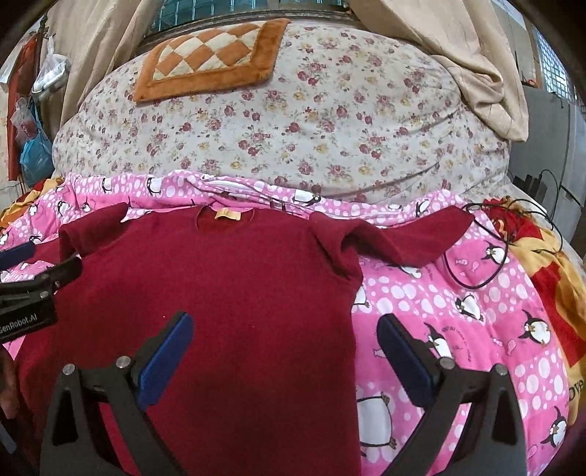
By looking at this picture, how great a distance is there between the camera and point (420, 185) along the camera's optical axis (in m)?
0.399

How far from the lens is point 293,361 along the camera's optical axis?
157mm

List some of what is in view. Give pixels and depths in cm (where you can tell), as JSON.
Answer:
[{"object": "orange checkered cushion", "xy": [209, 59]}, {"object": "yellow neck label", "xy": [228, 214], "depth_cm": 38.6}, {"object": "pink penguin-print blanket", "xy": [458, 293], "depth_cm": 24.0}, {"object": "floral quilt", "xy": [293, 121], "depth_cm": 43.2}, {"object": "black cable", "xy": [477, 287]}, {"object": "small maroon sweater", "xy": [227, 293], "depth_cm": 21.6}]

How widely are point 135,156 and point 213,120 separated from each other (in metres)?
0.235

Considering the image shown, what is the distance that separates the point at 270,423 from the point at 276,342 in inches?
2.72

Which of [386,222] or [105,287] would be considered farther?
[386,222]

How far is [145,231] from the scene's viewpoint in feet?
1.090

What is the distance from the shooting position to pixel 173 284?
0.728 ft

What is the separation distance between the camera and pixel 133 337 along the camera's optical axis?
16.1 cm

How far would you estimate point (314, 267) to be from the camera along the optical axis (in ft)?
0.817

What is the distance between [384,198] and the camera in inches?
16.02

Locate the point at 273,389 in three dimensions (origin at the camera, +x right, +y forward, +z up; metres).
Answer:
(-0.008, 0.138, -0.099)

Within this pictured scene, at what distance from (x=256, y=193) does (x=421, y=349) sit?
14.89 inches

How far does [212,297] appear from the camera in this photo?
211mm

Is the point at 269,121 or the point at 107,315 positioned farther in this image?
the point at 269,121

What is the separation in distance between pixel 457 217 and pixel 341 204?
225mm

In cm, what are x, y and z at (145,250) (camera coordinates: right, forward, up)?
(-20.0, 28.0, -0.1)

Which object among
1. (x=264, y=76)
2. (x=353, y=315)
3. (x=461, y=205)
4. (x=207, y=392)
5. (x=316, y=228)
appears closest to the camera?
(x=207, y=392)
